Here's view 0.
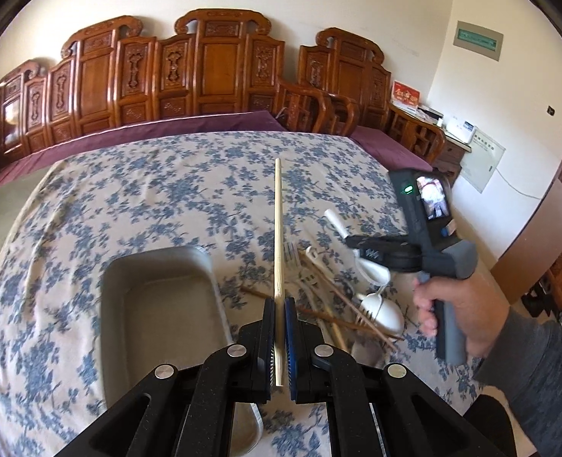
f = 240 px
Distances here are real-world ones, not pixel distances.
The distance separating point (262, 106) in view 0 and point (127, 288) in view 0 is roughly 123.4 cm.
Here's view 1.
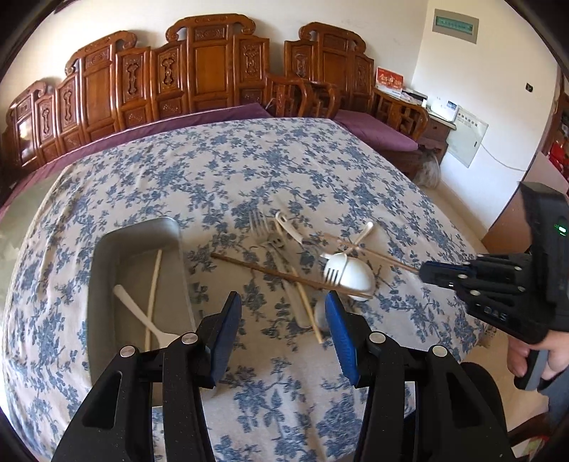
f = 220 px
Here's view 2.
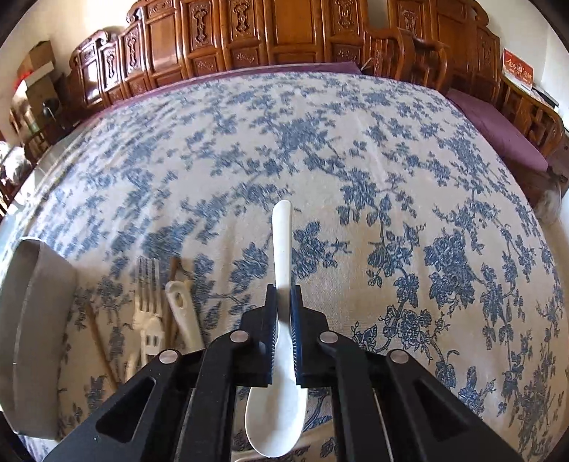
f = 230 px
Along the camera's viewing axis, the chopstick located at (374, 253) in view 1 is 30.7 cm out.
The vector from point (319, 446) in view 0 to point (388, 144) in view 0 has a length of 135.3 cm.
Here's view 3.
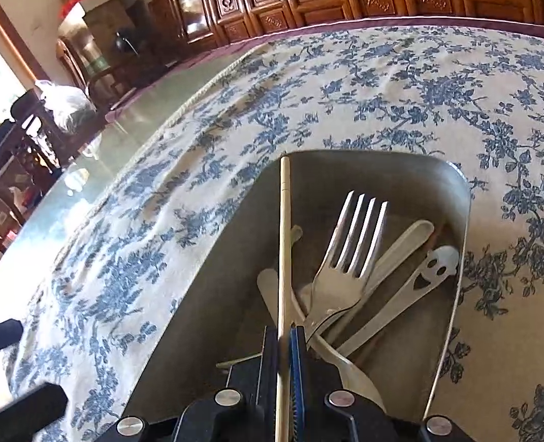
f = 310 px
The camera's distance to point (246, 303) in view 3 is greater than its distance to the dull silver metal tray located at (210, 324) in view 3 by 2.6 cm.
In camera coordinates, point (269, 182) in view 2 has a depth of 20.1 cm.
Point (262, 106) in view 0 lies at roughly 119.8 cm from the camera.
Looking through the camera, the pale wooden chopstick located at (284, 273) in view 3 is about 13.7 cm away.
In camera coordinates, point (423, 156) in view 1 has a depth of 139.3 cm.
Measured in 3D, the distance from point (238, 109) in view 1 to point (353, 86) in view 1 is 84.7 cm.
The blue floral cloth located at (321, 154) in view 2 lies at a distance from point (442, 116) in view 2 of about 27.3 cm.
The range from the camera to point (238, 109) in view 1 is 103.7 cm.
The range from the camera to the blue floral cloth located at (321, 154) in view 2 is 22.1 cm.
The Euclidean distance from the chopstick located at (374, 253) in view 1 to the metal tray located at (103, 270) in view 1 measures 37.4 cm.
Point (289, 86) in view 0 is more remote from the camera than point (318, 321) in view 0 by 75.9 cm.
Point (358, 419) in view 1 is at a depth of 15.8 cm.
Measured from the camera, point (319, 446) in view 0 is 14.7 cm away.
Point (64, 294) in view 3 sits 29.3 cm from the camera.
